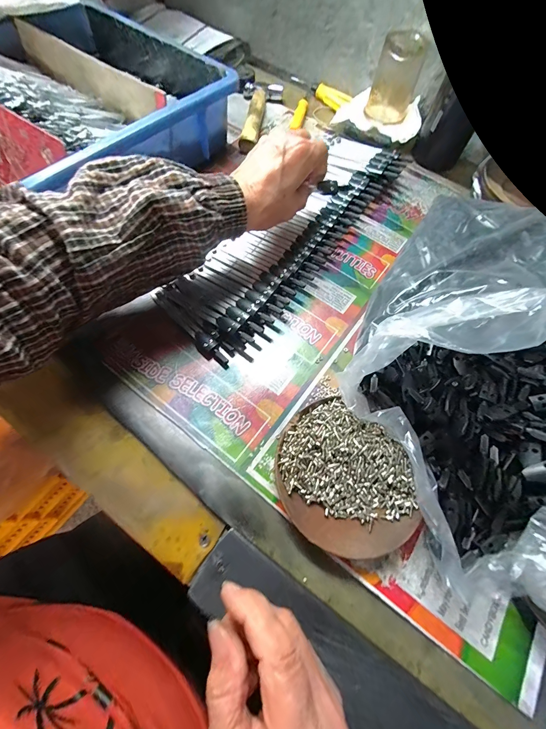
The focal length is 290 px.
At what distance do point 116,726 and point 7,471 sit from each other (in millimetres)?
462

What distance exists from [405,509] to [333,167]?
38.7cm

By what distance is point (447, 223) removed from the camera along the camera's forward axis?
0.294 m

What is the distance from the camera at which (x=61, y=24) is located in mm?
393

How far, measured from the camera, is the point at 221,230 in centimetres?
24.4

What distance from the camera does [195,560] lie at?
0.211 m

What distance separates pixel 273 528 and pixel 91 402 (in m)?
0.183

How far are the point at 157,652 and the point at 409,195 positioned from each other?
584 mm

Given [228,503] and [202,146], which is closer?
[228,503]

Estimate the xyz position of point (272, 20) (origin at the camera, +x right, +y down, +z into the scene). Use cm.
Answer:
(0.0, -53.0, 45.2)

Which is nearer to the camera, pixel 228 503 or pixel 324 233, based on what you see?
pixel 228 503

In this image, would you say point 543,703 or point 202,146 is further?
point 202,146

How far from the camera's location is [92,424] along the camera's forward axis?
0.243m

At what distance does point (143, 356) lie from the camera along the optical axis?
0.893 feet

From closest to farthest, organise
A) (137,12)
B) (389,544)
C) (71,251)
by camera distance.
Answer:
(71,251) < (389,544) < (137,12)

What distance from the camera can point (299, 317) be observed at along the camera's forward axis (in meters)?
0.304

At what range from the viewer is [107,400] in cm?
25.3

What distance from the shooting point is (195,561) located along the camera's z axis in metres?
0.211

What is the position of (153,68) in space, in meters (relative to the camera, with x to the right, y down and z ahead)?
(-0.162, -0.399, 0.395)

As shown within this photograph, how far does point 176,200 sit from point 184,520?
23.2 centimetres

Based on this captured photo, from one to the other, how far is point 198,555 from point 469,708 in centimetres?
19.7

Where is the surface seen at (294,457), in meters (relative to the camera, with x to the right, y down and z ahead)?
(0.017, 0.072, 0.227)

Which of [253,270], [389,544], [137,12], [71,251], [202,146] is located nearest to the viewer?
[71,251]
